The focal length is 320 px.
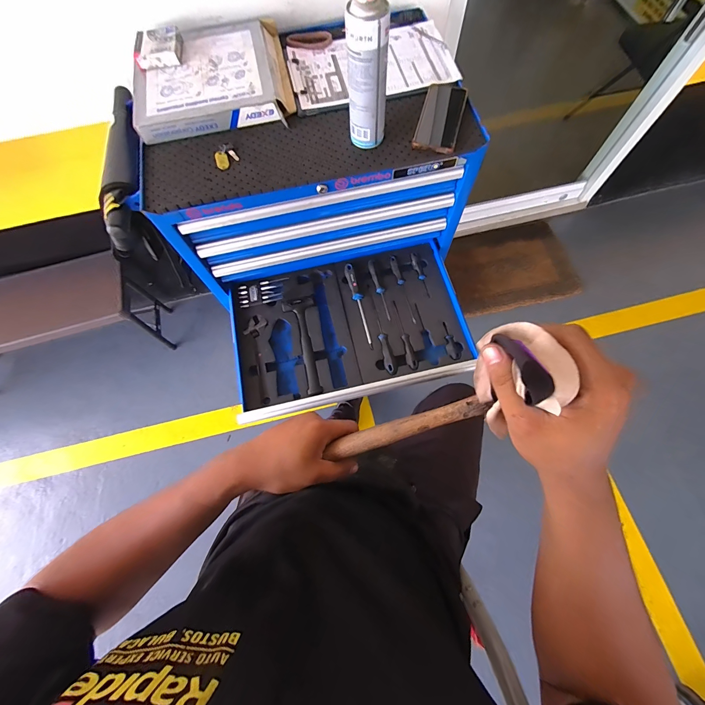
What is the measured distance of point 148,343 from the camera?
1.52m

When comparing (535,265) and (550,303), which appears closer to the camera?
(550,303)

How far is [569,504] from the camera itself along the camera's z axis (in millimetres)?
248

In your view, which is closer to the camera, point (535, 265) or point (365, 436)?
point (365, 436)

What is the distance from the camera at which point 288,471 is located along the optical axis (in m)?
0.33

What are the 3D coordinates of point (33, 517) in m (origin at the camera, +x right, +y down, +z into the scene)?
(-1.281, 0.664, 1.298)

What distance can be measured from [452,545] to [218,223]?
29.06 inches

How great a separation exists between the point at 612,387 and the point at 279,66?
867 mm

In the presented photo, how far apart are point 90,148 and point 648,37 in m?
2.27

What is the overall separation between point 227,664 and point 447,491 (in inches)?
16.65

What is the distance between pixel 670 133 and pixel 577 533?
90.66 inches

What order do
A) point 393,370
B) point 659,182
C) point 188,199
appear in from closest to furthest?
1. point 188,199
2. point 393,370
3. point 659,182

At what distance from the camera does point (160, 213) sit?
1.994 feet

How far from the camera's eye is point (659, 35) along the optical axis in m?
1.33

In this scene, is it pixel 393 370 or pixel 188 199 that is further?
pixel 393 370

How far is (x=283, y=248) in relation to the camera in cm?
81.0

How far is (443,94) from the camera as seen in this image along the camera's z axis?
1.01 metres

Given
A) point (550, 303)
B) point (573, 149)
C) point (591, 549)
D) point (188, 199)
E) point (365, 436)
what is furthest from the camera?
point (573, 149)

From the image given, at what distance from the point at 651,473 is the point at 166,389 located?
8.157 feet

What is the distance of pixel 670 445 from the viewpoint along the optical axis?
5.241 ft

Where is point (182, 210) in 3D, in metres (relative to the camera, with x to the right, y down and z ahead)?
(-0.321, -0.268, 0.610)

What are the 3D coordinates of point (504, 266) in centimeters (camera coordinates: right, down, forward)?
(76.6, -43.1, 162.5)

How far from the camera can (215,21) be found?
71.2 centimetres
